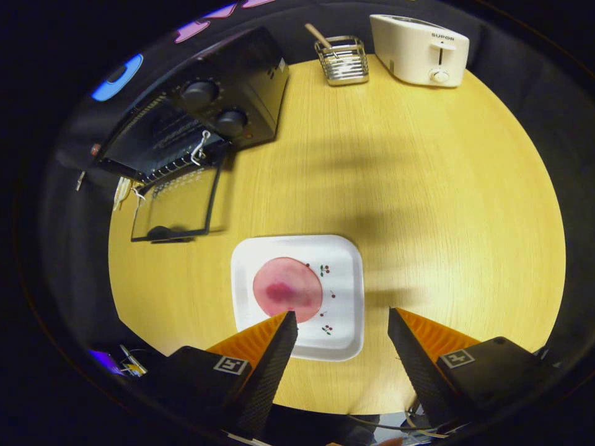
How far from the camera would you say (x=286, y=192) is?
26.5 centimetres

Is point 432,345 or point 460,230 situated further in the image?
point 460,230

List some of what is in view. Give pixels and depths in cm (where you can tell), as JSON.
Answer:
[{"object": "cream pop-up toaster", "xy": [421, 49]}, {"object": "round wooden table", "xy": [434, 204], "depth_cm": 19.3}, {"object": "black toaster oven", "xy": [211, 118], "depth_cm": 22.0}, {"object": "small wire basket", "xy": [344, 61]}, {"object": "white square plate", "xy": [344, 291]}]

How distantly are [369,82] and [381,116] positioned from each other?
137mm

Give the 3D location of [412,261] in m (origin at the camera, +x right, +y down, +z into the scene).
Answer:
(0.124, 0.050, 0.189)

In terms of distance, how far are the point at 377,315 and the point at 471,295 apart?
0.390ft

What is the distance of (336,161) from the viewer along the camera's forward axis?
24.8 cm

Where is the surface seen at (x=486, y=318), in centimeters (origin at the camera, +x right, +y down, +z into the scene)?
(22.0, 13.9, 12.8)

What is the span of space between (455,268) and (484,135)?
0.838 ft

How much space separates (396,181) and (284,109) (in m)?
0.262

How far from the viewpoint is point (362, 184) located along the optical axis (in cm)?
22.8

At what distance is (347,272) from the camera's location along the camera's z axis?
0.214 meters

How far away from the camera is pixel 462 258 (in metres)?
0.165

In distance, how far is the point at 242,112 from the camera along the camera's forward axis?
223 millimetres

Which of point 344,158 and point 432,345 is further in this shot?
point 344,158

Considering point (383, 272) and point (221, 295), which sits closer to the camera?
point (383, 272)

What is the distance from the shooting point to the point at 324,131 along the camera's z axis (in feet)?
0.884

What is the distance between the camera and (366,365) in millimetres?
176
